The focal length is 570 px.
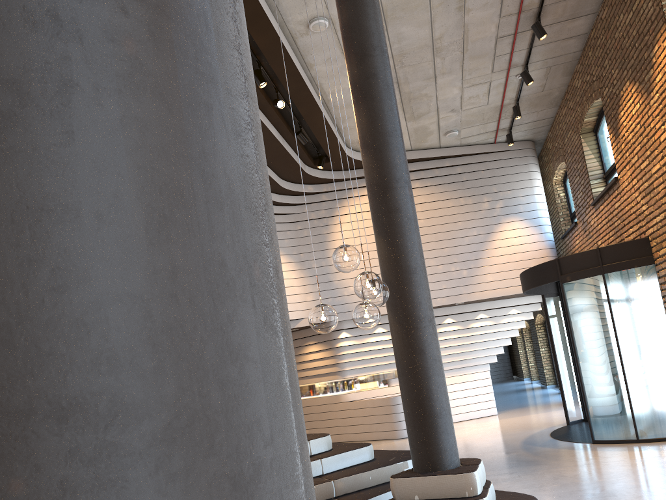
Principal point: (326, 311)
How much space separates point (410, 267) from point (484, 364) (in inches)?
402

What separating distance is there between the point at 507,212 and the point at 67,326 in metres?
13.4

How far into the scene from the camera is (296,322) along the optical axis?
41.1 ft

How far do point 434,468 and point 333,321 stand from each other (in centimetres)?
187

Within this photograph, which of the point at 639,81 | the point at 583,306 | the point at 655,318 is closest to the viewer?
the point at 639,81

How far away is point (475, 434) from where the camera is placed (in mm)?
11194

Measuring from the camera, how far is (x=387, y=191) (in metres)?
4.66

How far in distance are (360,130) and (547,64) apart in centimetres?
648

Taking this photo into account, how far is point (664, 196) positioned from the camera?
7.23 metres

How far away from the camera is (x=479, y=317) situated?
13.6m

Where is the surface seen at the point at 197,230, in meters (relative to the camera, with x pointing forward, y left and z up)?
(0.29, 0.07, 0.04)

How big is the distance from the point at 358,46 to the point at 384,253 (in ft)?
5.79

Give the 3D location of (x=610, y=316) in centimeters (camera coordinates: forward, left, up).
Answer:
(812, -402, -6)

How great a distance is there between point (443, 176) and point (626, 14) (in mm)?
5699

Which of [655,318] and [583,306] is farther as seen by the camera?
[583,306]

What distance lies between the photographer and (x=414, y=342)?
178 inches

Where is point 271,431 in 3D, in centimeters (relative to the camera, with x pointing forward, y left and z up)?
(31, 3, -7)

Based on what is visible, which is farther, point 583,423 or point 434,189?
point 434,189

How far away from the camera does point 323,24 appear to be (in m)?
7.51

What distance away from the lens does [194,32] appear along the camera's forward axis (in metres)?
0.32

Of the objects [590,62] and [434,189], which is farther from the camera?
[434,189]

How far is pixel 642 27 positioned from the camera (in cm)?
694

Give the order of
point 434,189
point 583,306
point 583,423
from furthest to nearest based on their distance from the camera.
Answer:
point 434,189
point 583,423
point 583,306
